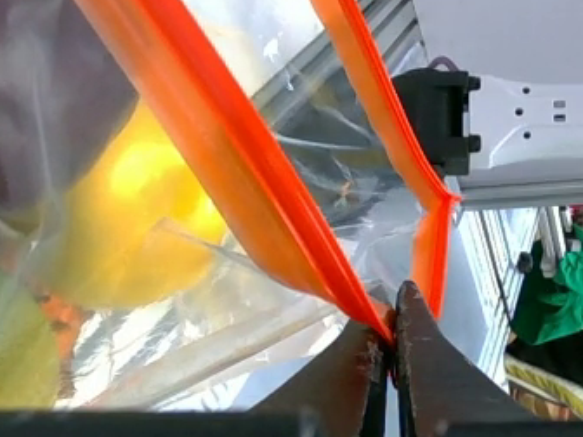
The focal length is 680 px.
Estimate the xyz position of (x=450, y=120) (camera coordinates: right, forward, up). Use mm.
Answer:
(119, 497, 74)

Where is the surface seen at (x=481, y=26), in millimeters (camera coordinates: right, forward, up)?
(231, 798, 234)

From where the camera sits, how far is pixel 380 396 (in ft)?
0.280

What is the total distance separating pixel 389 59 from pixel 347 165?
0.230m

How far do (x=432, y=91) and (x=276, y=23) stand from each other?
13.9 cm

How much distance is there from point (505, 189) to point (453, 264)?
12.6 cm

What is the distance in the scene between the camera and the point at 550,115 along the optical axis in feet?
1.556

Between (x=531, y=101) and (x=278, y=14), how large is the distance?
0.213 m

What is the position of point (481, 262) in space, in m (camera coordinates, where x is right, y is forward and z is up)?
(0.286, 0.992, -0.067)

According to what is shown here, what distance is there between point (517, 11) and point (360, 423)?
2.578 feet

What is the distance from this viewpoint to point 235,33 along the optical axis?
1.663 feet

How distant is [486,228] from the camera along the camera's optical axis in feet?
3.344

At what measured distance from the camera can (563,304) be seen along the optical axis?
4.782ft

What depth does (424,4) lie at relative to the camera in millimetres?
806

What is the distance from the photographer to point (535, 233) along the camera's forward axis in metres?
1.300

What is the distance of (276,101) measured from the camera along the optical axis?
0.536 metres

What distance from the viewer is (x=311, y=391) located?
89 millimetres
